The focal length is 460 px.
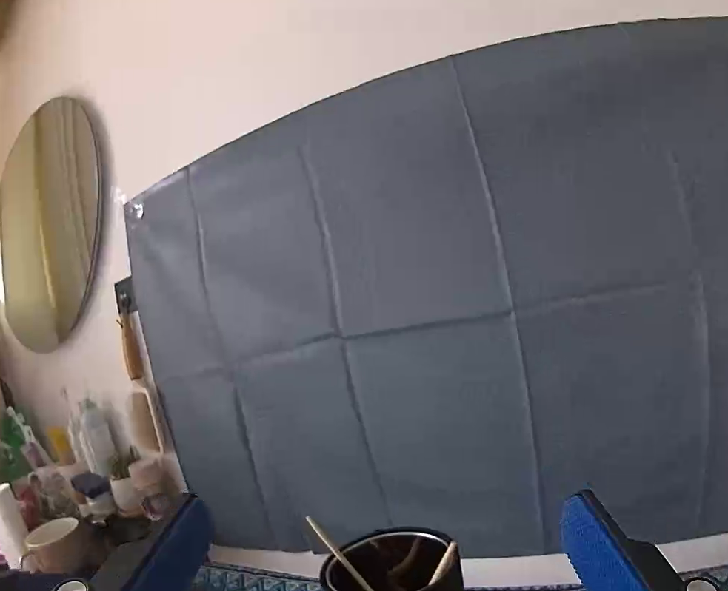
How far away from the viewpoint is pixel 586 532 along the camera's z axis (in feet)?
0.286

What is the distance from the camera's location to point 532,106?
1.479 feet

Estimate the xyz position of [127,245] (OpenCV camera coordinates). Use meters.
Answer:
(-0.417, -0.103, 0.730)

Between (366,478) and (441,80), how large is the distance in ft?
1.657

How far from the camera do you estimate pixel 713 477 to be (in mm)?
375

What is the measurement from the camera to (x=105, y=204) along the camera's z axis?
2.477ft

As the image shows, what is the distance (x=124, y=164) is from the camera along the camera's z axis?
0.729m

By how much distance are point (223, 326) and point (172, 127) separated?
1.137ft

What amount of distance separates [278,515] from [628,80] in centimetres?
75.1

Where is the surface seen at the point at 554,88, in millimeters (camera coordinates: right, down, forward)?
(204, -238, 439)

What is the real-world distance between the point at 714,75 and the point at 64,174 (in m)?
1.101

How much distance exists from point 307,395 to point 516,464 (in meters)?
0.279

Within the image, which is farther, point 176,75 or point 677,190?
point 176,75

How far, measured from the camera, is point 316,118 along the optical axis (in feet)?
1.838

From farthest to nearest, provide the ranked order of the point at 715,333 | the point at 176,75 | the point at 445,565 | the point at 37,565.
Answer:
the point at 176,75
the point at 37,565
the point at 715,333
the point at 445,565

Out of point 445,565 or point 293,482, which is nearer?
point 445,565

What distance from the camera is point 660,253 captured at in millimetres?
403

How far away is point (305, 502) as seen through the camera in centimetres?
60.4

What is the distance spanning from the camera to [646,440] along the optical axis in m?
0.411

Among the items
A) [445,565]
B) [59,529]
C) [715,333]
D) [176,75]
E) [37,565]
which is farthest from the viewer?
[176,75]

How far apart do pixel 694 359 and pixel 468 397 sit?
0.262 meters

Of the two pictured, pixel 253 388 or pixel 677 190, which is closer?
pixel 677 190

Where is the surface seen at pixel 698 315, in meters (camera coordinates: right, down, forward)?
(0.349, 0.006, 0.386)
